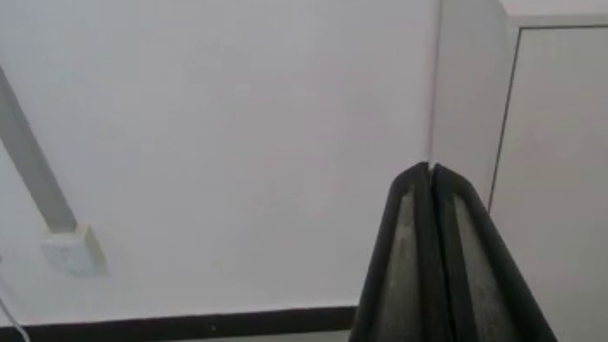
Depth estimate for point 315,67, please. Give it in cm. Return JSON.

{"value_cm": 72.5}

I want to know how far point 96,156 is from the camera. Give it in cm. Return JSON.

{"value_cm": 82.1}

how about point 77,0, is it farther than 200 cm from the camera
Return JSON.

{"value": false}

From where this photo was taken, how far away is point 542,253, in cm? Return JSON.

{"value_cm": 54.0}

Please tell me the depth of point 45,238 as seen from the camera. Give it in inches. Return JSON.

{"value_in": 35.2}

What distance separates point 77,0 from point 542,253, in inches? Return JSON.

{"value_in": 22.8}

